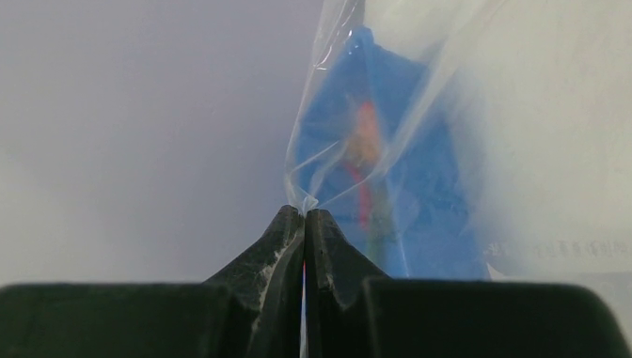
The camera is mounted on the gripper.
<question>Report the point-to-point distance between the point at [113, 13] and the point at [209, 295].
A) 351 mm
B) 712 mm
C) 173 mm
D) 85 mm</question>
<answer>B) 712 mm</answer>
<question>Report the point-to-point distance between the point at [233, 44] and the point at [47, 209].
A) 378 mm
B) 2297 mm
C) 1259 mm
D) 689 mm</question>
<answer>A) 378 mm</answer>
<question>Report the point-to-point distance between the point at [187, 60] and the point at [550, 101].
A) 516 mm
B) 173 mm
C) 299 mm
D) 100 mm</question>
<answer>A) 516 mm</answer>
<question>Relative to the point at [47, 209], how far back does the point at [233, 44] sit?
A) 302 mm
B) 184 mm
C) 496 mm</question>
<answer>B) 184 mm</answer>
